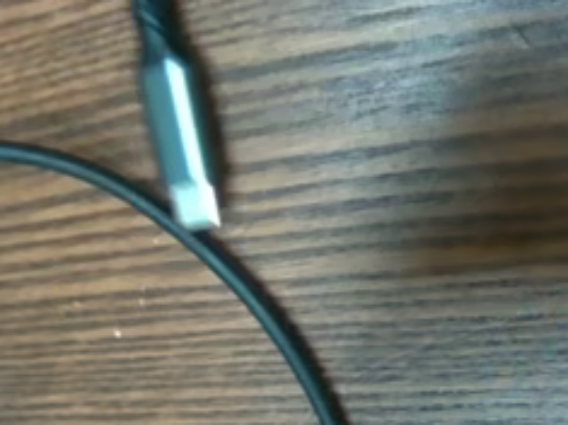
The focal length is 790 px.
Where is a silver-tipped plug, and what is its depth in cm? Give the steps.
Pixel: (170, 83)
Endpoints: (165, 51), (201, 230)
Size in pixels = sqrt((201 - 165)^2 + (230 - 51)^2) = 183 px
Actual size: about 3.2 cm
Distance = focal length * actual size / size in pixels = 790 * 3.2 / 183 = 13.8 cm
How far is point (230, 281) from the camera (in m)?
0.144
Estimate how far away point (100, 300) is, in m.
0.154
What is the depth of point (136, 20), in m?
0.139
